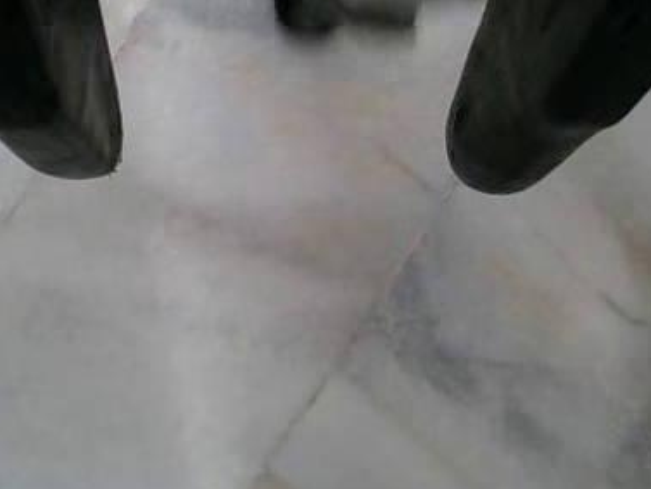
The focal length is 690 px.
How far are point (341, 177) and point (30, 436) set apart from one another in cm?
37.1

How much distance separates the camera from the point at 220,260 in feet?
2.066

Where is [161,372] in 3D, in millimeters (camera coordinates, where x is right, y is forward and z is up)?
(-152, 626, -118)

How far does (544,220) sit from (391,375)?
20.7 centimetres

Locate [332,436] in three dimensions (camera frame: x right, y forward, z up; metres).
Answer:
(0.005, 0.643, -0.178)

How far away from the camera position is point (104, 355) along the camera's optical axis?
62.1 cm

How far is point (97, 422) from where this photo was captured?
61.9 cm

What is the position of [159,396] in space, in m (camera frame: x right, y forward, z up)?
(-0.153, 0.625, -0.140)

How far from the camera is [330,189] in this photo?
0.638 m

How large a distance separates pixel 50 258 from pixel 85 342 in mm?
84

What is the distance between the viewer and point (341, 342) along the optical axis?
644mm

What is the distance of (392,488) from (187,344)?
0.768 ft

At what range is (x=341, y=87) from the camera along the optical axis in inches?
24.70

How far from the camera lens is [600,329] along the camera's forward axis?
67.6 cm

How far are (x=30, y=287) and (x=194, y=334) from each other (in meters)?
0.156

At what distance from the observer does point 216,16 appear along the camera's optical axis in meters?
0.605

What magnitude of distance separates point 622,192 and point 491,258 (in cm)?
14.4

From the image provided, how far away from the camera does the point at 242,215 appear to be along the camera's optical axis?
0.629 m
